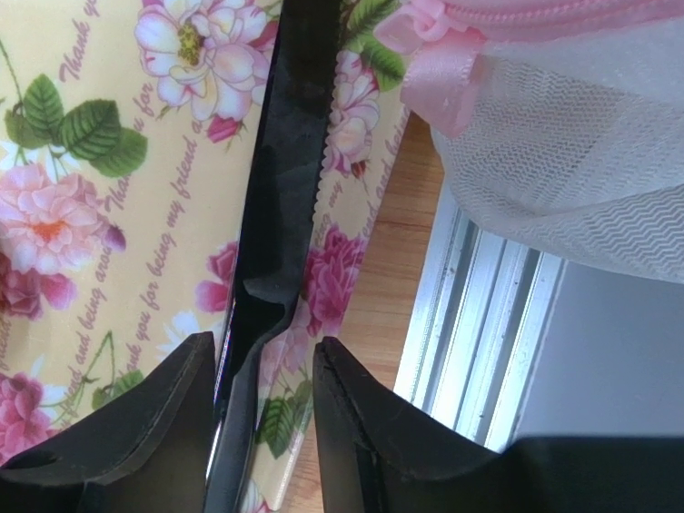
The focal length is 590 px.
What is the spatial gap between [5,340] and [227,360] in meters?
0.065

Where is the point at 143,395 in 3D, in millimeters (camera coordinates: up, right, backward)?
(-24, -35, -98)

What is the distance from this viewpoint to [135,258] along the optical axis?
0.160 m

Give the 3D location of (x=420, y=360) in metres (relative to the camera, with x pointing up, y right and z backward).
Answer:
(-0.033, 0.024, -0.188)

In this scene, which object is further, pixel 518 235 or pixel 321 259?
pixel 321 259

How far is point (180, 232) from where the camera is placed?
16.0cm

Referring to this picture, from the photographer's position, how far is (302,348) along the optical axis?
0.564ft

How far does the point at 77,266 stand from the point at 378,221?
3.43 inches

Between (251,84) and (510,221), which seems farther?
(251,84)

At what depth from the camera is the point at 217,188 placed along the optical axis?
6.29 inches

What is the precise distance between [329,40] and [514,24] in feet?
0.250

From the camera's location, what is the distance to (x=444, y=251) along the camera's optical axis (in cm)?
18.1

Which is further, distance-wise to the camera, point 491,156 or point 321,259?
point 321,259

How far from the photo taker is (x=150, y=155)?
15.5cm

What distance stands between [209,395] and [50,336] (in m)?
0.069

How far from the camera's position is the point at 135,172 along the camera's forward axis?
155mm

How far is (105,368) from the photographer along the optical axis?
165mm
